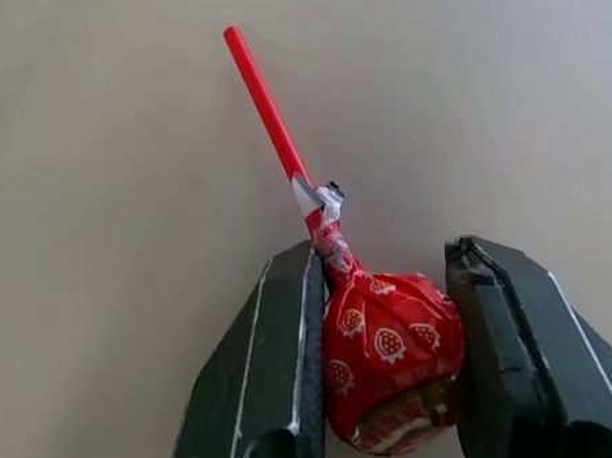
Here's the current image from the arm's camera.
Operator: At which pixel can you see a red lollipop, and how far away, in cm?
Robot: (389, 359), 7.4cm
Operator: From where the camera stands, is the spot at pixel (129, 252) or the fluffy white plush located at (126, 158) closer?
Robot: Not in frame
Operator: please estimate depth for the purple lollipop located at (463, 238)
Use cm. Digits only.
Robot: Purple lollipop not visible
